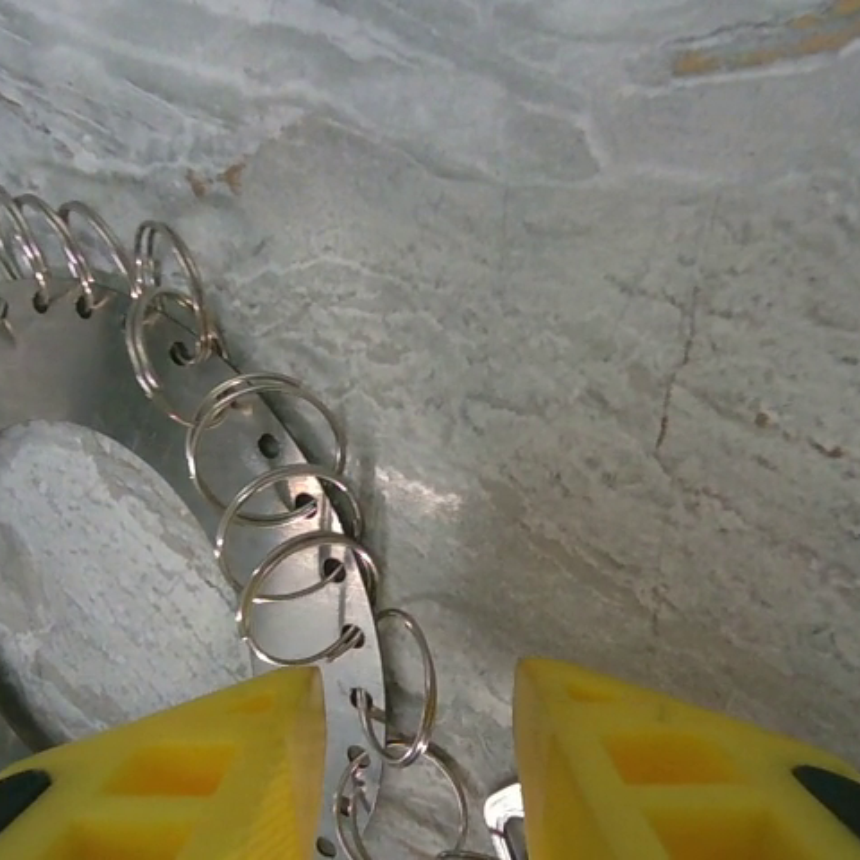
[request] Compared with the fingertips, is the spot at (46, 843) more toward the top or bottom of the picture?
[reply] Bottom.
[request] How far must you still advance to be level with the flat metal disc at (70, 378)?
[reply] Around 0.056m.
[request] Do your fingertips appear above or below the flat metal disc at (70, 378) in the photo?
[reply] Below.
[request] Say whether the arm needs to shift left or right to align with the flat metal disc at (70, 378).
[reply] Left.
